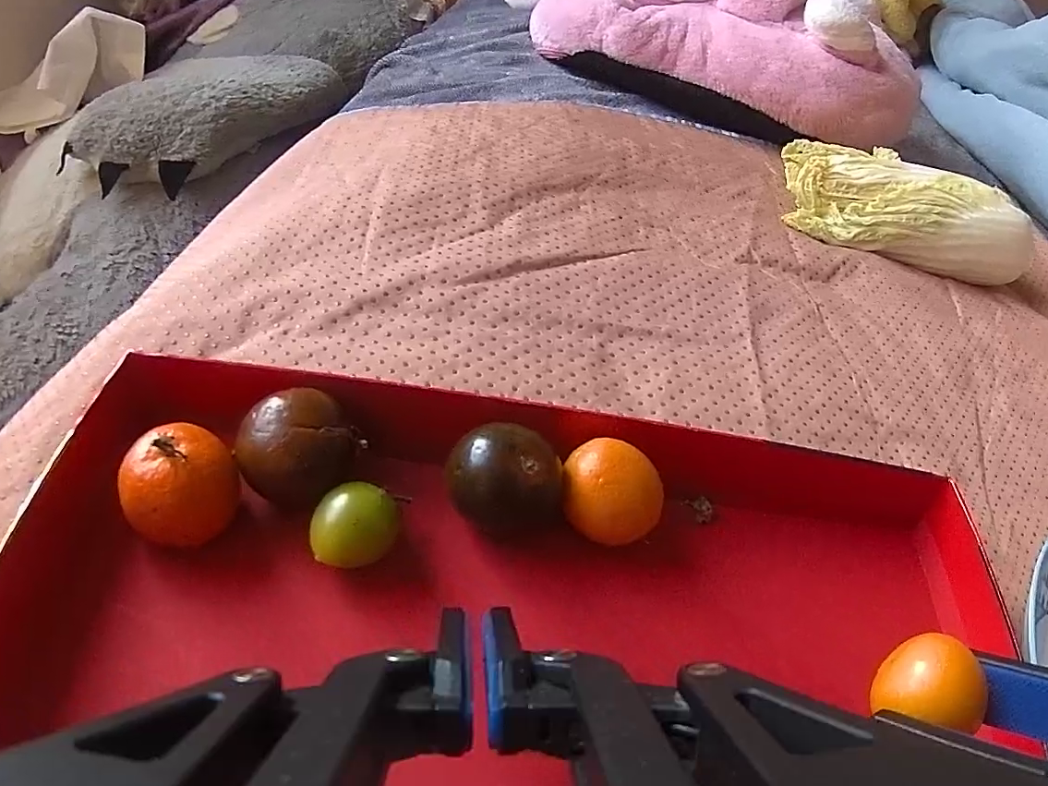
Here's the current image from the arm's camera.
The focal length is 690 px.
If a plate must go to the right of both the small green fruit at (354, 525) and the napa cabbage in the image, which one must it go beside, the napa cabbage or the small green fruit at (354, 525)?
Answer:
The napa cabbage.
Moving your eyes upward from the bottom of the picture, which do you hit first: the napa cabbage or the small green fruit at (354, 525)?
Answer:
The small green fruit.
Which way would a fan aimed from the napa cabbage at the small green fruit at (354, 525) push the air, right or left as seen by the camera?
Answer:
Left.
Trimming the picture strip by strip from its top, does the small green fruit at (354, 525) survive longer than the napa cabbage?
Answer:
Yes.
